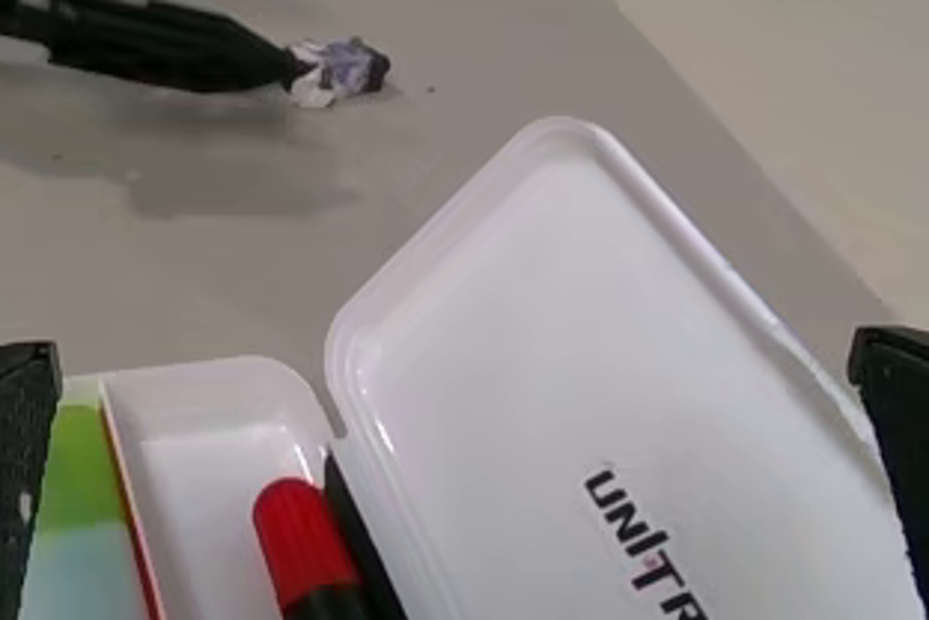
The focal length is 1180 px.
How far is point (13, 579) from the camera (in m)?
0.09
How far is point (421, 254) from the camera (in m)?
0.28
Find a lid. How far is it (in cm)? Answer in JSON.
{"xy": [623, 493], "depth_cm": 22.4}
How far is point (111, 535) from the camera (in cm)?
24.9
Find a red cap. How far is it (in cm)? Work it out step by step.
Position in the image: (305, 549)
Edge pixels: (264, 551), (334, 527)
Span in the image = sqrt((334 - 264)^2 + (551 - 527)^2) = 74 px
True span ≈ 1.5 cm
Distance from the camera = focal length * true span / span in the image = 1180 * 1.5 / 74 = 23.9 cm
